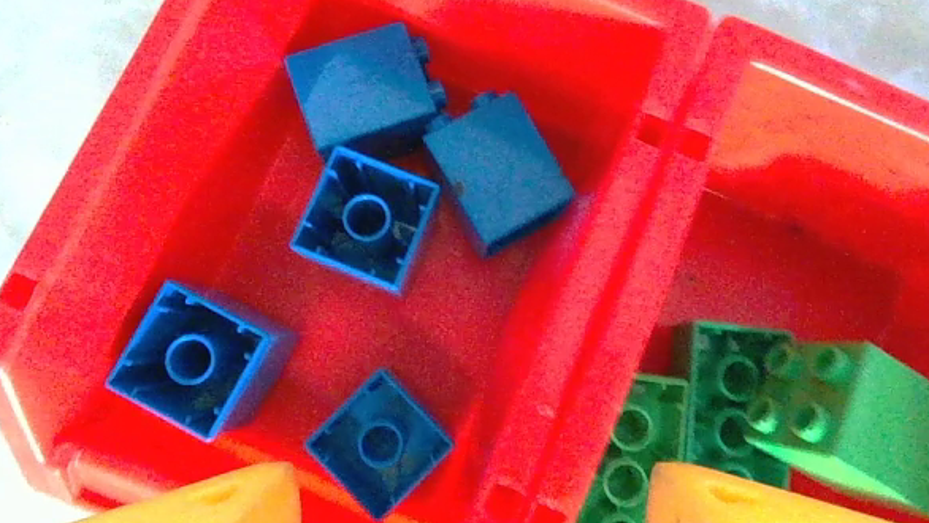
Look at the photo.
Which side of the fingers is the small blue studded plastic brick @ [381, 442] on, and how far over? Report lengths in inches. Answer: It comes to 1.1 in left.
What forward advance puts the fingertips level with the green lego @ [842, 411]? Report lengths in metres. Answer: 0.053 m more.
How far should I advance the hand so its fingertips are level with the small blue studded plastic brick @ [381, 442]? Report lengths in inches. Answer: It's 3.0 in.
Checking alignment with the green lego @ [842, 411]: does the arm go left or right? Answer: That's right.
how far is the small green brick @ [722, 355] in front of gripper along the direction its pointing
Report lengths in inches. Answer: That'd be 3.6 in.
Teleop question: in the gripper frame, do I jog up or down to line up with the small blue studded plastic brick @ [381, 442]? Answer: You'd move down.
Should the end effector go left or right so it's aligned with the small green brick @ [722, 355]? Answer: Right, that's it.
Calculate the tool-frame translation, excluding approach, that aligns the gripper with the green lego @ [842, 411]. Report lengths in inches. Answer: The in-plane displacement from the gripper axis to the green lego @ [842, 411] amounts to 3.6 in right and 1.1 in down.
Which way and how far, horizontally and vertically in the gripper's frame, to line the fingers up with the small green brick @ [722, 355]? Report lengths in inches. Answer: It's 3.1 in right and 1.5 in down in the gripper's frame.
